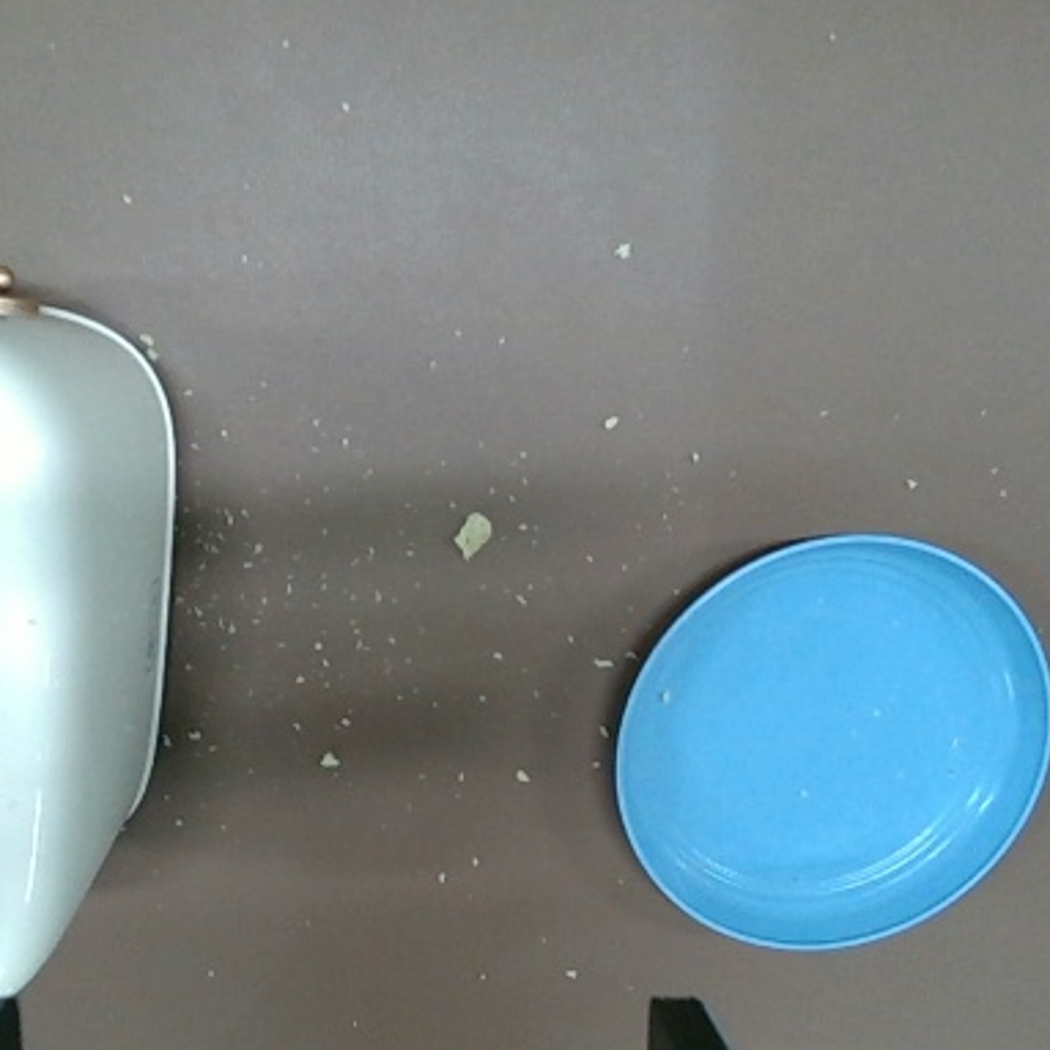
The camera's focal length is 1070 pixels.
1. Suppose you stand behind the camera facing the same way. Which shoulder, right or left, is the blue plate at pixel [840, 736] closer to?
right
2. If you covered the right half of this photo with your hand, would most of the blue plate at pixel [840, 736] still be visible?
no
